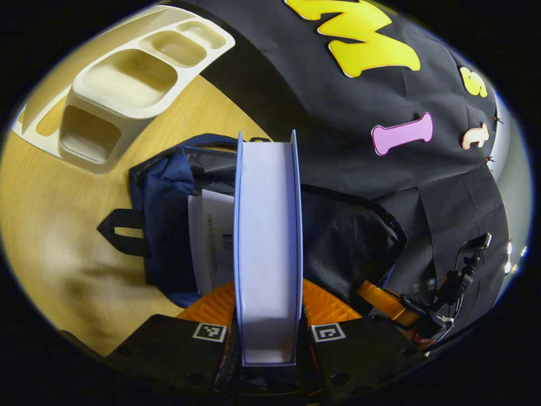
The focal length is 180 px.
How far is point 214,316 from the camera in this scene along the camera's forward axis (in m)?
0.080

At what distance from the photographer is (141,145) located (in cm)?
20.5

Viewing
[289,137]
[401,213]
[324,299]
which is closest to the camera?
[324,299]

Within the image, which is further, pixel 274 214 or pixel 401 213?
pixel 401 213

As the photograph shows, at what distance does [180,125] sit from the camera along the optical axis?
276mm

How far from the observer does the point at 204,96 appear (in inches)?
13.45

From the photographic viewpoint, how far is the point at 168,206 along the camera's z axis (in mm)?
217

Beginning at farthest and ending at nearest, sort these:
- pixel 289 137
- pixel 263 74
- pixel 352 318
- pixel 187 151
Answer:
1. pixel 289 137
2. pixel 263 74
3. pixel 187 151
4. pixel 352 318

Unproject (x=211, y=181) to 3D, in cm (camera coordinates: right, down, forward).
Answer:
(-9.5, -3.9, 27.4)

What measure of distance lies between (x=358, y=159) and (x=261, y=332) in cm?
72.7

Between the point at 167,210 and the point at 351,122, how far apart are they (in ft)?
1.831

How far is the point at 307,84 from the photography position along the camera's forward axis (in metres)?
0.366

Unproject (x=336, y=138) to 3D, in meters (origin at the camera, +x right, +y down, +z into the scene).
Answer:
(0.229, -0.252, 0.555)

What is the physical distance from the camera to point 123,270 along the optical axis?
0.151 metres

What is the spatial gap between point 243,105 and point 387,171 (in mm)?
675

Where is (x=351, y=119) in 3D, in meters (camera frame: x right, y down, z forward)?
(0.251, -0.294, 0.460)

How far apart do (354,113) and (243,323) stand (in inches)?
23.10

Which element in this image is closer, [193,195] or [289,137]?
[193,195]

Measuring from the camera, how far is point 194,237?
0.237 metres

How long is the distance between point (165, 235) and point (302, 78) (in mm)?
488

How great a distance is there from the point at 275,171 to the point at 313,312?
105 millimetres

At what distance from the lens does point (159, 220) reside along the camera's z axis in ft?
0.660

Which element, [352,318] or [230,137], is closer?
[352,318]
